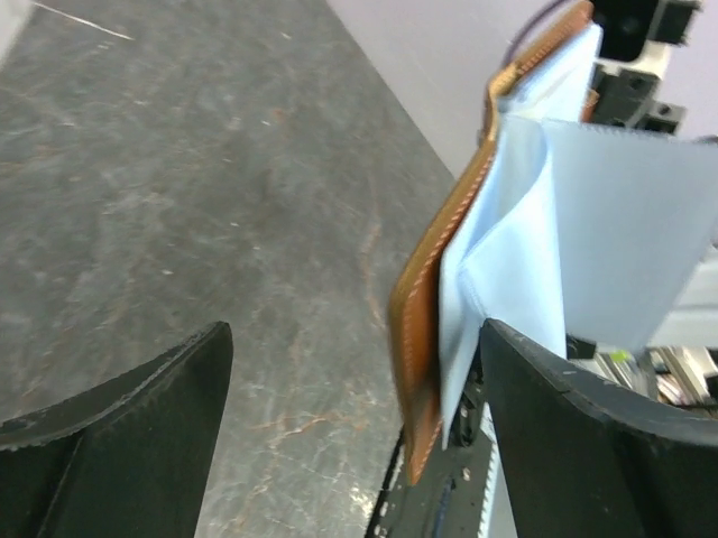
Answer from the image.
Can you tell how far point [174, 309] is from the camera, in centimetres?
approximately 30.1 cm

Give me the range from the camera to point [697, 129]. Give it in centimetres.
approximately 60.3 cm

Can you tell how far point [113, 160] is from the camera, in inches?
approximately 12.2 in

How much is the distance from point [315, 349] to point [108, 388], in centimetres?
approximately 28.3 cm

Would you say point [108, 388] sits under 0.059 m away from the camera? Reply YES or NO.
NO

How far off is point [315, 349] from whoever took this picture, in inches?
approximately 14.7 in

